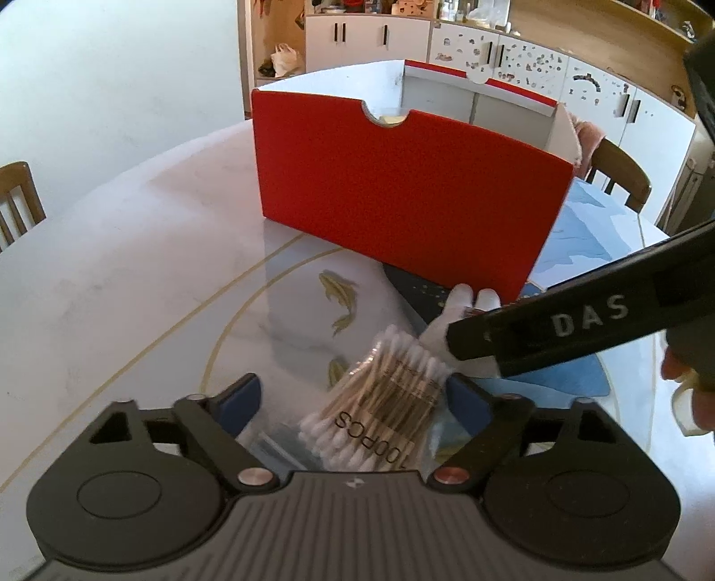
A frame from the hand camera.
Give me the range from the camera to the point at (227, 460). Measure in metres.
0.063 metres

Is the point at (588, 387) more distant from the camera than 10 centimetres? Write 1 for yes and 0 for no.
1

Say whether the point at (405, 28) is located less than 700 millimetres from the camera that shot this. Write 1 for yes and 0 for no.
0

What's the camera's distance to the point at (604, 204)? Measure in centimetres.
34.0 centimetres

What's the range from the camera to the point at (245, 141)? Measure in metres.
0.382 metres

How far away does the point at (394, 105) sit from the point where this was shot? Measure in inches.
15.0 inches

